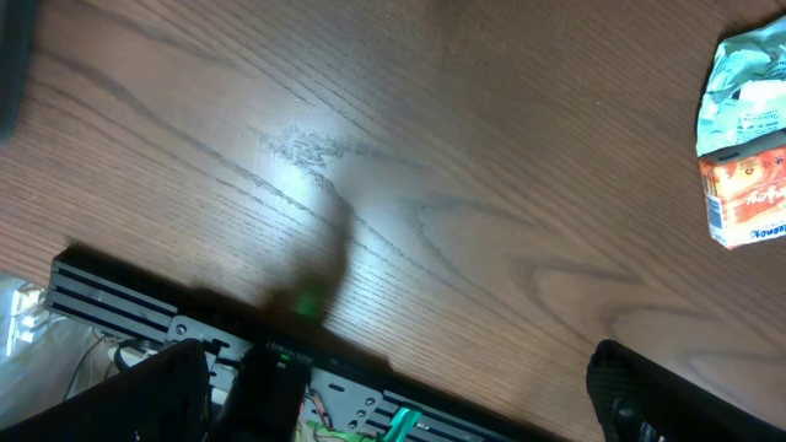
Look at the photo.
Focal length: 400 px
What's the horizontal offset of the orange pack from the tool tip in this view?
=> Right by 24.1 cm
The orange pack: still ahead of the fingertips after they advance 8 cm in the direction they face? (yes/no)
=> Yes
